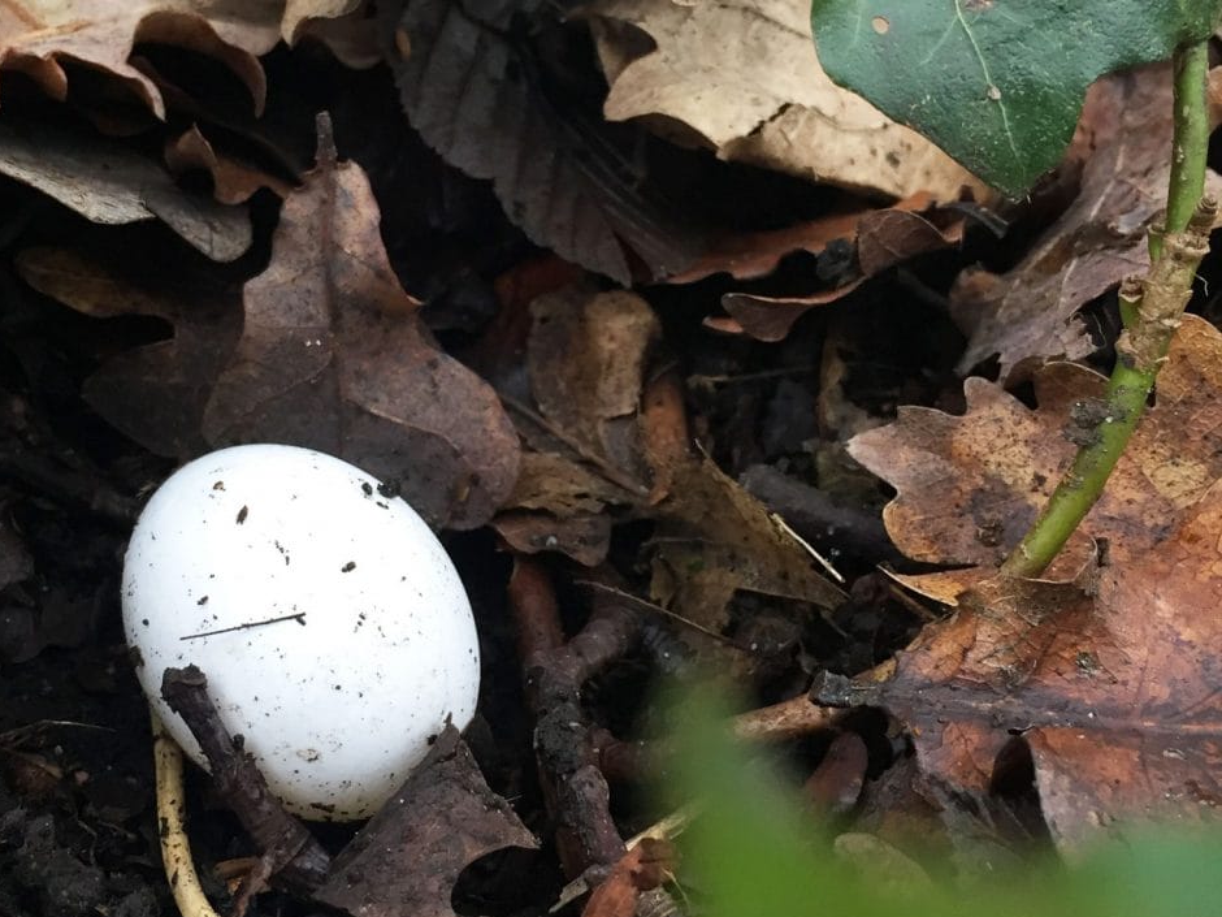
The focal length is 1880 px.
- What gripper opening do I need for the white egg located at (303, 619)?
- 1.4 inches
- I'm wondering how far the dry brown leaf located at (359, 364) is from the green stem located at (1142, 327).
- 3.6 inches
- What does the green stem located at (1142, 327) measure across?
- 0.2 inches
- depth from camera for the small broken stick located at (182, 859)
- 7.9 inches
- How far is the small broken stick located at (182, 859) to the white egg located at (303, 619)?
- 1.2 inches
